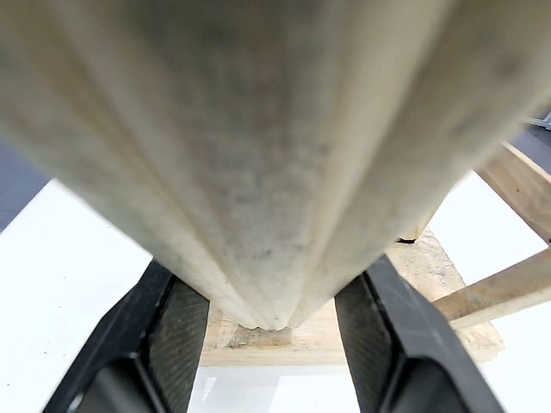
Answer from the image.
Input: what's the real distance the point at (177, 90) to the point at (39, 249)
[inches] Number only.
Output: 10.6
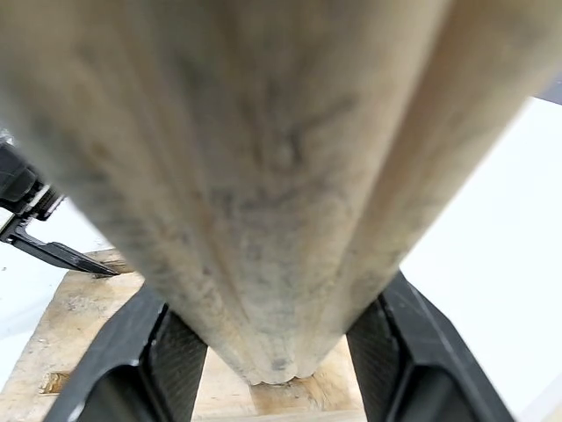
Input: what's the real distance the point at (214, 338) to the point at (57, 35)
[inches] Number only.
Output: 2.6
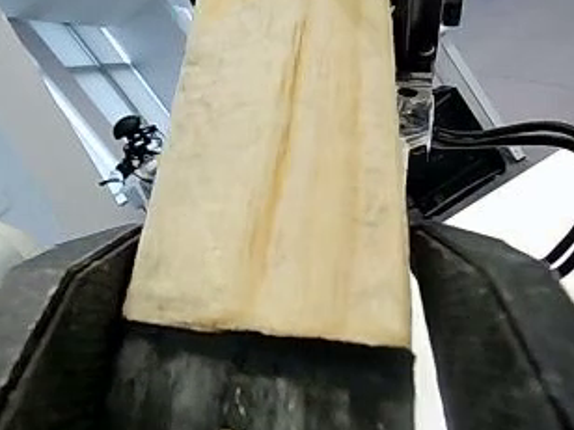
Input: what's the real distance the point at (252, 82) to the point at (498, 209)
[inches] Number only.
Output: 23.6
